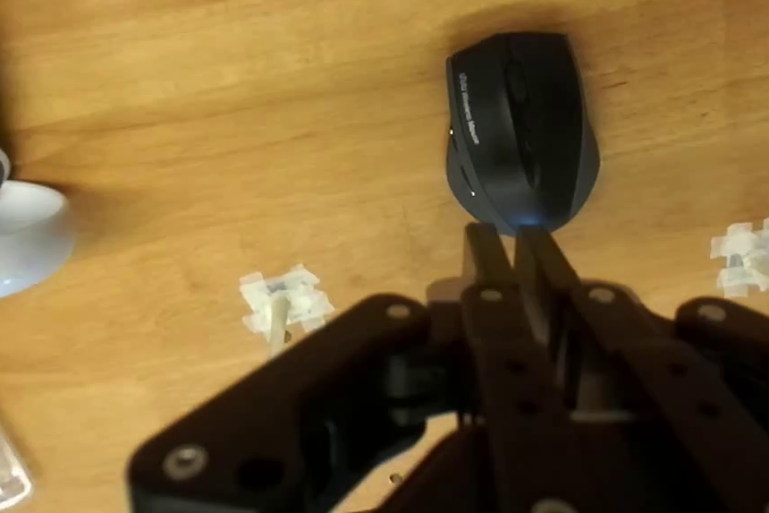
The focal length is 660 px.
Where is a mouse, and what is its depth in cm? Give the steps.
Location: (521, 158)
Endpoints: (449, 133), (593, 133)
Size in the image = 593 - 449 = 144 px
True size ≈ 6.4 cm
Distance from the camera = focal length · true size / size in the image = 660 · 6.4 / 144 = 29.3 cm
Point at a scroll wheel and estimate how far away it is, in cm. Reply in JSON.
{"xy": [513, 72], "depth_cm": 27.4}
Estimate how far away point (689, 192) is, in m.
0.330
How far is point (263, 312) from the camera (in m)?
0.357
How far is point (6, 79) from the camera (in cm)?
29.4
